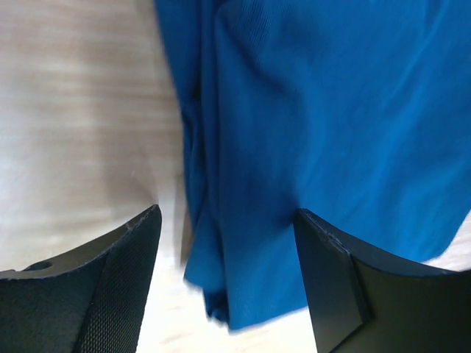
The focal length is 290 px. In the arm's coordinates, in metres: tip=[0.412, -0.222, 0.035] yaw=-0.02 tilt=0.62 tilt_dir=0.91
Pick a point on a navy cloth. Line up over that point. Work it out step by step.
Navy cloth: pixel (324, 107)
Spot straight below the gripper: (229, 213)
Error right in the image ≈ 0.047 m
Error up in the image ≈ 0.053 m
Image right, in the arm's axes = (cos(yaw), sin(yaw)) = (cos(-0.02), sin(-0.02)) = (1.000, -0.020)
Image up, in the arm's axes = (-sin(yaw), cos(yaw)) = (0.020, 1.000)
Move = error right * image right + error up * image up = 0.047 * (1.000, -0.020) + 0.053 * (0.020, 1.000) = (0.048, 0.052) m
Target = tip + move = (0.412, -0.222) + (0.048, 0.052) = (0.460, -0.170) m
Length of the move = sqrt(0.048^2 + 0.052^2) = 0.071 m
Lined up before moving (within 0.02 m)? 0.071 >= 0.02, so no
